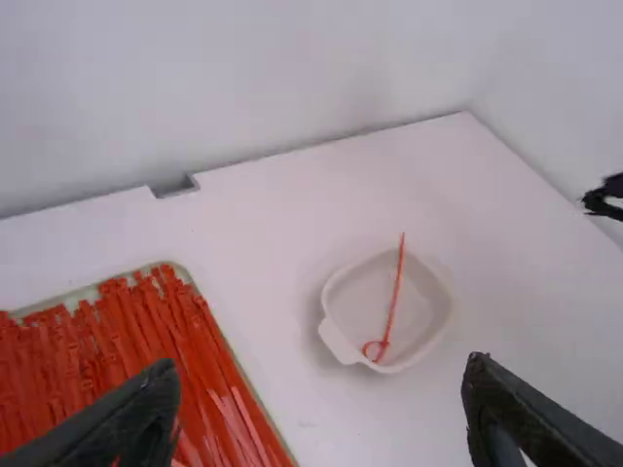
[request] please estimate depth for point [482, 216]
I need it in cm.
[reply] 73.6 centimetres
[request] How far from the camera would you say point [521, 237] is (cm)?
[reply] 73.3 centimetres
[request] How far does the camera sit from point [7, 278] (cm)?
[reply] 40.0 centimetres
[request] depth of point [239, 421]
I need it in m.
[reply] 0.382 metres
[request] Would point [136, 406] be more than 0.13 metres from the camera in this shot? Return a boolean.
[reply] False
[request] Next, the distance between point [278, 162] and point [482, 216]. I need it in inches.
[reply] 15.9 inches
